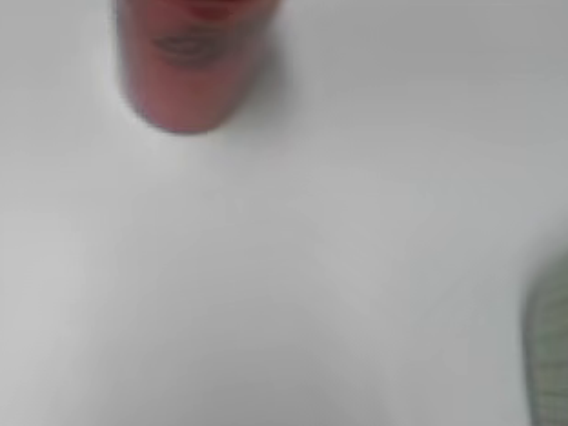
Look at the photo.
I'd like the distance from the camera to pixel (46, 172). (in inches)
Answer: 14.8 in
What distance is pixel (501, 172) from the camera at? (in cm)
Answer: 39.5 cm
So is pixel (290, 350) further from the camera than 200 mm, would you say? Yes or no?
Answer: yes
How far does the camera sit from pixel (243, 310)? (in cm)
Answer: 37.3 cm
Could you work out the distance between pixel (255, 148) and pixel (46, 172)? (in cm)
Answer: 9.0 cm
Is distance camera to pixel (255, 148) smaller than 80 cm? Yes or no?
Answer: yes
